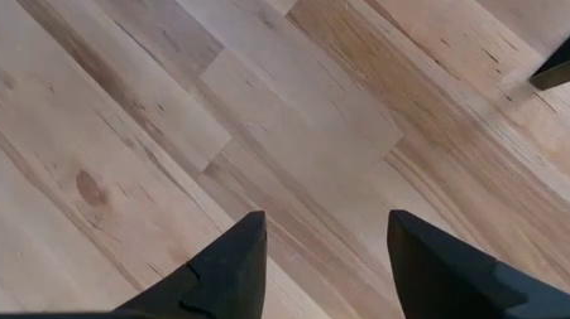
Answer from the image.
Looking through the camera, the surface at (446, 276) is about 7.3 centimeters away.
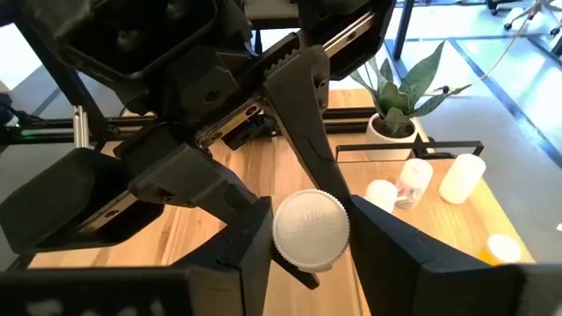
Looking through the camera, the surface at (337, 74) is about 15.0 centimeters away.
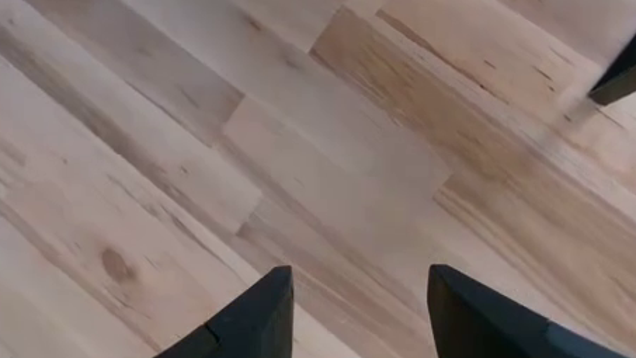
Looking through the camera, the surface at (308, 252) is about 29.1 centimeters away.
